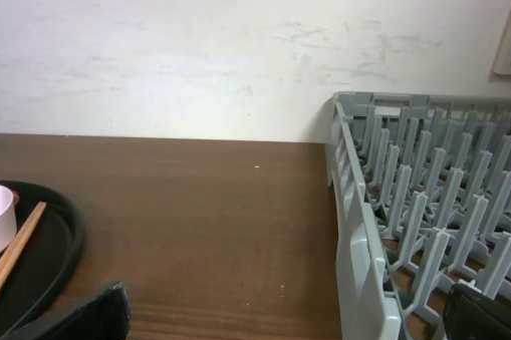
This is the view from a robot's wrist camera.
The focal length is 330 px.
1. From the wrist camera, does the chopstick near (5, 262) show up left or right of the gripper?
Left
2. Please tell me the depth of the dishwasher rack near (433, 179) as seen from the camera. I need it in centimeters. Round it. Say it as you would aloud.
Thirty-nine centimetres
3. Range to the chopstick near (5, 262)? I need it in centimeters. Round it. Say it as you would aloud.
Thirty-one centimetres
